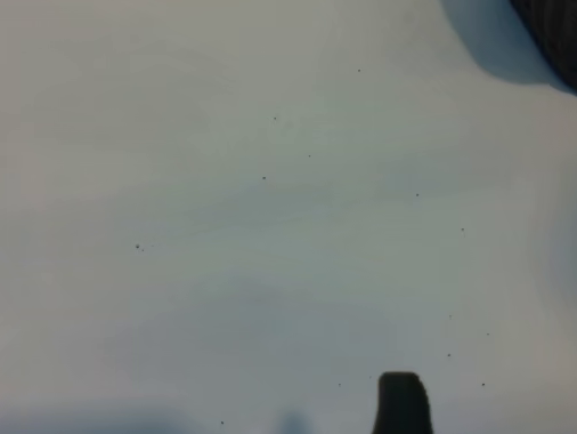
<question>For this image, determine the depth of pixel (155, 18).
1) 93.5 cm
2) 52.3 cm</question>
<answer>2)</answer>
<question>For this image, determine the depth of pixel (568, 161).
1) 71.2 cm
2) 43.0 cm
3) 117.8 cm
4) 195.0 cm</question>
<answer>2)</answer>
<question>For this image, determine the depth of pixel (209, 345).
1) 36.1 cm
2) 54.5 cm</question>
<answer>1)</answer>
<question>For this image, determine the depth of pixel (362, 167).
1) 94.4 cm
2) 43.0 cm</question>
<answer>2)</answer>
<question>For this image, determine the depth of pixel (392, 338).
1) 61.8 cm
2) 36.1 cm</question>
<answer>2)</answer>
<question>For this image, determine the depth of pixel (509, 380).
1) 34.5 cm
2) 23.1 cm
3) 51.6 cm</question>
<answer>1)</answer>
